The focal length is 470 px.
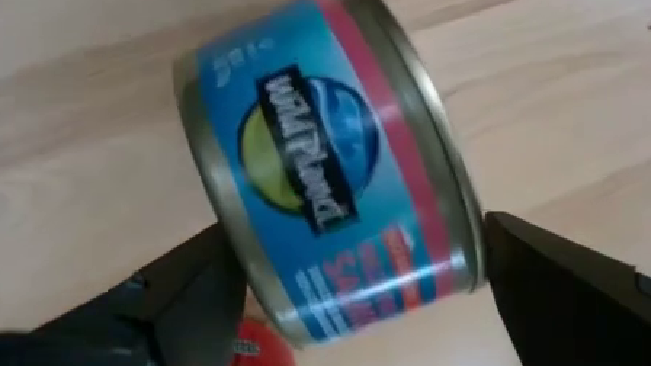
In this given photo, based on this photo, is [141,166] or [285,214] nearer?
[285,214]

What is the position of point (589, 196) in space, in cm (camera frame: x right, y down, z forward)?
(12.2, 0.6, 22.2)

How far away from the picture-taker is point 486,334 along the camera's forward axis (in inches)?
9.43

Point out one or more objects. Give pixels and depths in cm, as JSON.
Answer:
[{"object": "blue-and-red tin", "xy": [324, 159], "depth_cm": 8.0}]

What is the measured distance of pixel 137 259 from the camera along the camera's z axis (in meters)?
0.168

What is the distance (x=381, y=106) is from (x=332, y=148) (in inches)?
0.43

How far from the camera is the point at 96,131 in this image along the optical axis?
0.145m

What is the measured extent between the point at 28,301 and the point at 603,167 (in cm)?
24.1

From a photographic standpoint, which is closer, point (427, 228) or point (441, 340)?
point (427, 228)

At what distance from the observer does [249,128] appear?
0.081m

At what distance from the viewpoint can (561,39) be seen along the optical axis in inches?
7.17

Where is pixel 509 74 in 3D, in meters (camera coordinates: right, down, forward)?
(0.071, -0.042, 0.181)

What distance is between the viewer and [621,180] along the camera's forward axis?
0.225 metres

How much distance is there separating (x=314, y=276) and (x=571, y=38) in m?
0.156

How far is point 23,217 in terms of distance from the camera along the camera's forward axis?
0.492 feet

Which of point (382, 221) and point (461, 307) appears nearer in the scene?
point (382, 221)

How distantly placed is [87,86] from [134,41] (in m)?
0.020

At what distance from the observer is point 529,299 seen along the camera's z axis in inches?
3.49
